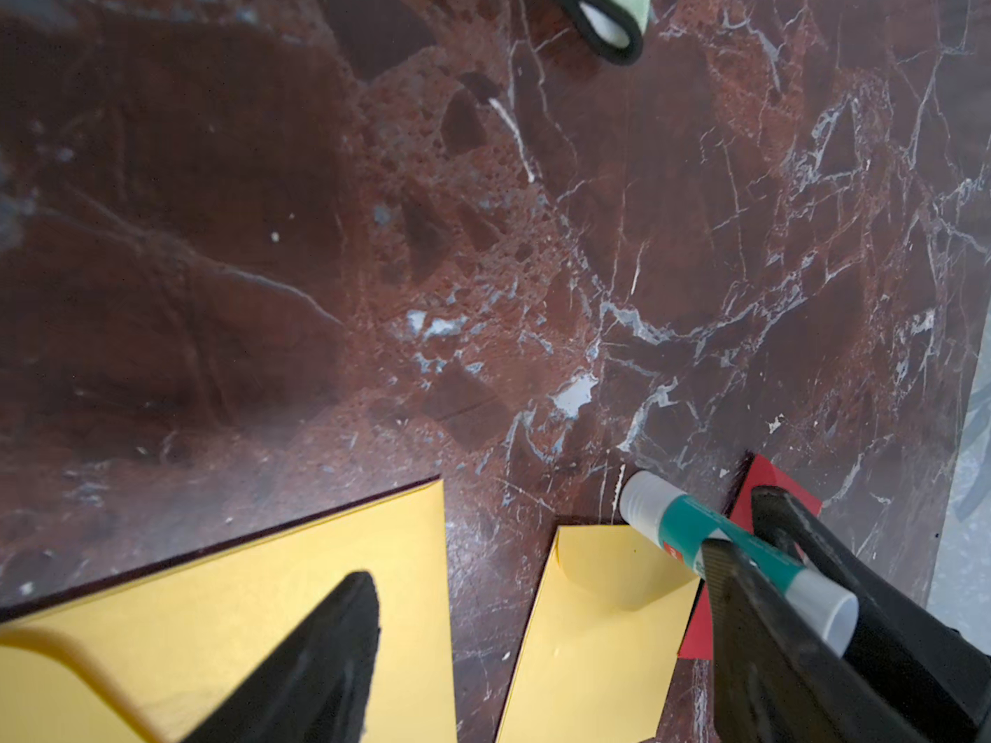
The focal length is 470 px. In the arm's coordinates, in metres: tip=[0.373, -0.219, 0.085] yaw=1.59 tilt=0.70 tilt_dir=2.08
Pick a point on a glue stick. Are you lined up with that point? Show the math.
Glue stick: at (688, 526)
Where the gripper would land, going straight down: (420, 465)
Gap right in the image: about 0.093 m
Gap up in the image: about -0.037 m
Image right, in the arm's axes = (cos(yaw), sin(yaw)) = (cos(1.59), sin(1.59)) = (-0.019, 1.000)
Image up, in the arm's axes = (-sin(yaw), cos(yaw)) = (-1.000, -0.019)
Move = gap right * image right + gap up * image up = 0.093 * (-0.019, 1.000) + (-0.037) * (-1.000, -0.019) = (0.035, 0.094) m
Target = tip + move = (0.373, -0.219) + (0.035, 0.094) = (0.408, -0.125) m
Distance to move = sqrt(0.035^2 + 0.094^2) = 0.100 m
Lined up (within 0.02 m)? 0.100 >= 0.02, so no
